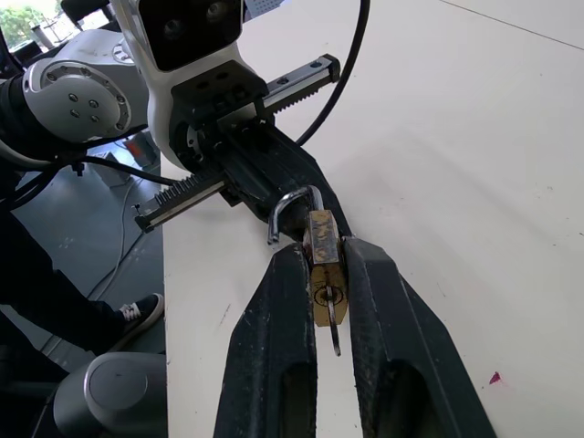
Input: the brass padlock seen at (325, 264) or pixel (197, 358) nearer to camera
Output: brass padlock seen at (325, 264)
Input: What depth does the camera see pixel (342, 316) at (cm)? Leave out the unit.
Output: 10
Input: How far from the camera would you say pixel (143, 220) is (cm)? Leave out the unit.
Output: 16
